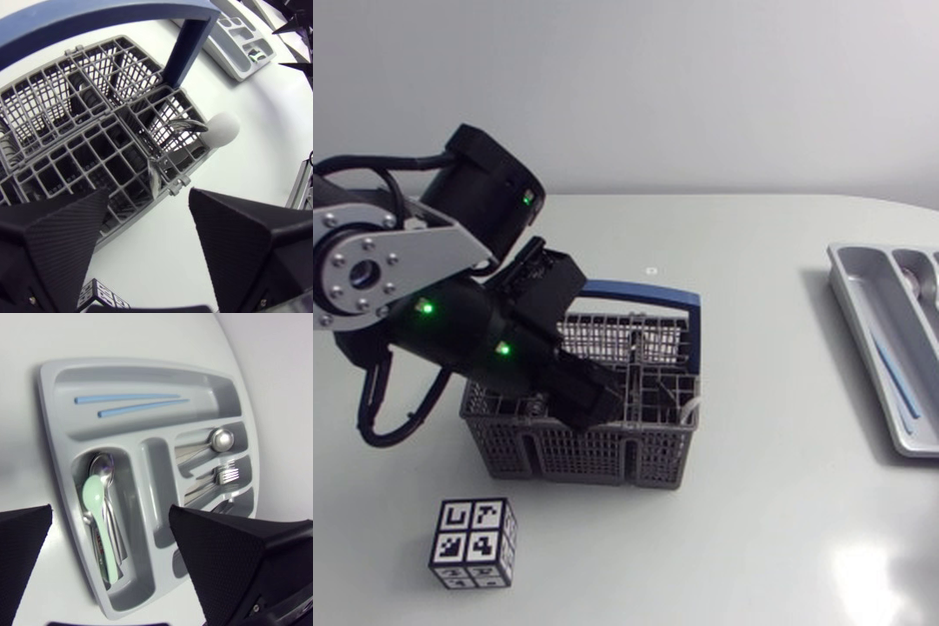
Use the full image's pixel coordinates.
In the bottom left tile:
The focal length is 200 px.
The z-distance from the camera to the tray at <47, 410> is 5.5 in.
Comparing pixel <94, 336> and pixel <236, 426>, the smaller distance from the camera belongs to pixel <94, 336>.
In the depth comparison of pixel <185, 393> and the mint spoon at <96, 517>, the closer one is the mint spoon at <96, 517>.
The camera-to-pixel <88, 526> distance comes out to 7.1 in.
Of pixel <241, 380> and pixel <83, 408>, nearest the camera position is pixel <83, 408>.
